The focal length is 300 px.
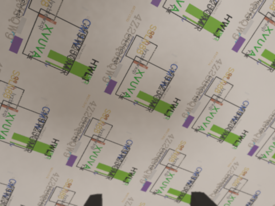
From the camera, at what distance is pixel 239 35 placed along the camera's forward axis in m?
0.163

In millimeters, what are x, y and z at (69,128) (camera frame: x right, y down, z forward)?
(-40, 15, 170)

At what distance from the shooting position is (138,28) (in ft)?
0.501

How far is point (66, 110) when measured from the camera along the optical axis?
0.541ft

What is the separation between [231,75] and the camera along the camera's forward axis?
0.566ft

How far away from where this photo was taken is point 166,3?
0.150m

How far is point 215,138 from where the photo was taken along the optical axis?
0.620ft

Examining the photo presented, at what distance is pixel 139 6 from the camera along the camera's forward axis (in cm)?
14.8

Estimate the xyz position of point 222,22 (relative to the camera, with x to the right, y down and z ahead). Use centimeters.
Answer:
(4.5, -4.3, 15.9)

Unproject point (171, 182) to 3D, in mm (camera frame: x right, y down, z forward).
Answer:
(23, 53, 198)

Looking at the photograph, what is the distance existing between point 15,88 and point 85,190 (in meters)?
0.079

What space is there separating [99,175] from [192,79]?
0.271 ft

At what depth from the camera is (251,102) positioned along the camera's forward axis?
7.17 inches

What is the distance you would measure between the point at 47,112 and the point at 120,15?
2.62 inches

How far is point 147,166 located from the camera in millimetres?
189
